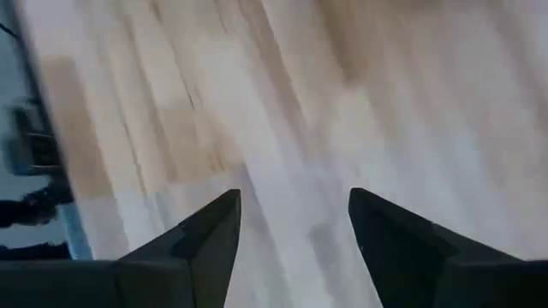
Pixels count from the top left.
- Camera-to-point (452, 179) range?
(A) 2.8 in
(B) 6.0 in
(C) 12.9 in
- C
- distance camera point (316, 212)
(A) 19.2 in
(B) 13.0 in
- B
- What is the distance between the camera and point (128, 140)?
(A) 13.5 in
(B) 6.8 in
- A
- In this picture, how far from the camera is point (479, 215)?
(A) 12.7 in
(B) 17.9 in
(C) 25.1 in
- A
- What depth does the camera see point (222, 258) at?
(A) 3.1 in
(B) 1.8 in
- A
- Distance of point (273, 222) from the lens?
(A) 13.1 in
(B) 55.0 in
(C) 26.8 in
- A
